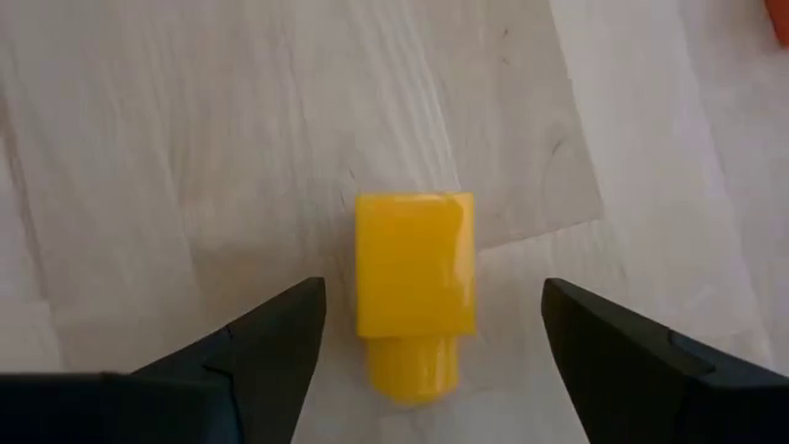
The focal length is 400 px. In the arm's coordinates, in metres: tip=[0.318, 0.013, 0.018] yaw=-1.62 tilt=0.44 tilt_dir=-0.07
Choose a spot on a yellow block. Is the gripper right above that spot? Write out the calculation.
Yellow block: pixel (414, 227)
Going straight down, the gripper lands at: (434, 291)
Gap right in the picture ≈ -0.006 m
Gap up in the picture ≈ 0.017 m
Picture right, in the arm's axes = (cos(yaw), sin(yaw)) = (cos(-1.62), sin(-1.62)) = (-0.049, -0.999)
Picture up, in the arm's axes = (-sin(yaw), cos(yaw)) = (0.999, -0.049)
Move = gap right * picture right + gap up * picture up = -0.006 * (-0.049, -0.999) + 0.017 * (0.999, -0.049) = (0.017, 0.005) m
Goal = tip + move = (0.318, 0.013) + (0.017, 0.005) = (0.335, 0.018) m
Distance to move = sqrt(0.017^2 + 0.005^2) = 0.018 m
Lined up (within 0.02 m)? 0.018 < 0.02, so yes
